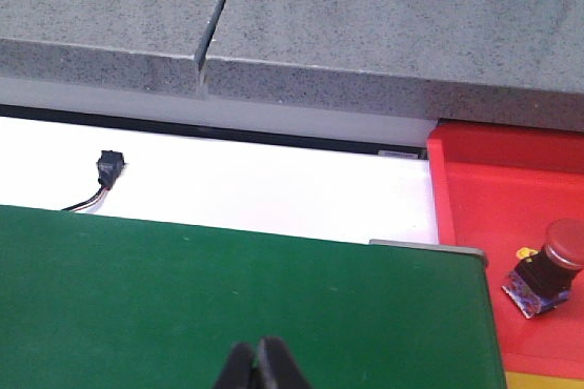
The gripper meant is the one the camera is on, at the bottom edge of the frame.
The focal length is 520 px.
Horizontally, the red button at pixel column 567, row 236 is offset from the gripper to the right.
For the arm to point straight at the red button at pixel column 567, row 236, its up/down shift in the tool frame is 0.050m down.
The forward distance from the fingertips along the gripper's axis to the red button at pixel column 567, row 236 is 0.234m.
